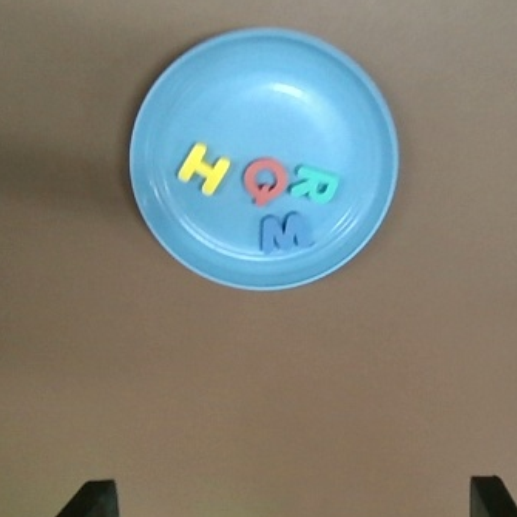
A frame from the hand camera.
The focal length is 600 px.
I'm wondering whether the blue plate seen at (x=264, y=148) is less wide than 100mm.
no
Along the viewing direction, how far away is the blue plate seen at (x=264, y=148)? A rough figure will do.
455mm
